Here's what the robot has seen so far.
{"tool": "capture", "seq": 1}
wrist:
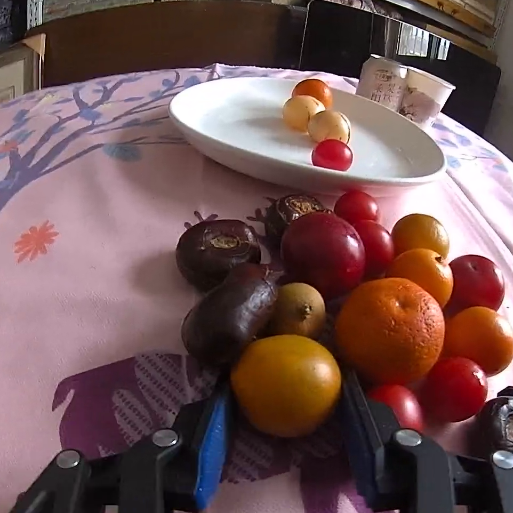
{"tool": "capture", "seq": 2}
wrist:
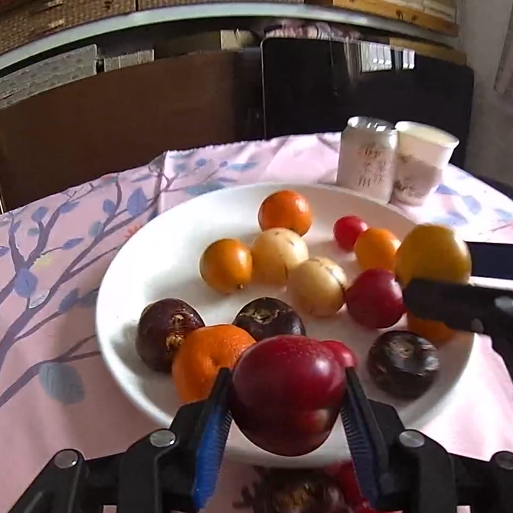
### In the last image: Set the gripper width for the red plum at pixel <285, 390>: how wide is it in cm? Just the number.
3.5

